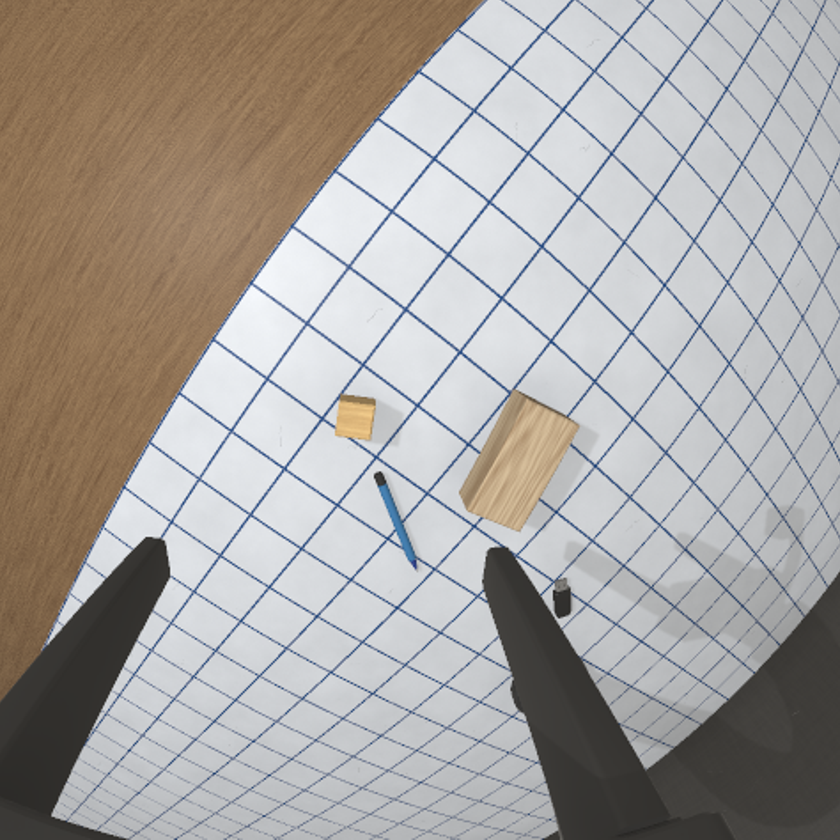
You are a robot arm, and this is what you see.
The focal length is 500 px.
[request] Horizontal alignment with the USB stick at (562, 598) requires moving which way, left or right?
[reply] right
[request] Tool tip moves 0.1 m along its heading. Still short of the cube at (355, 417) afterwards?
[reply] Yes.
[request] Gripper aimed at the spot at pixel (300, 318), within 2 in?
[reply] No.
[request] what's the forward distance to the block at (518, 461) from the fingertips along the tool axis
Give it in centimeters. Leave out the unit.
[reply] 21.8
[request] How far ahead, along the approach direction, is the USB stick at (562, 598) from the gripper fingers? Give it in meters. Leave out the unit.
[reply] 0.247
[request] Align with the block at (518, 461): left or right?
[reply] right
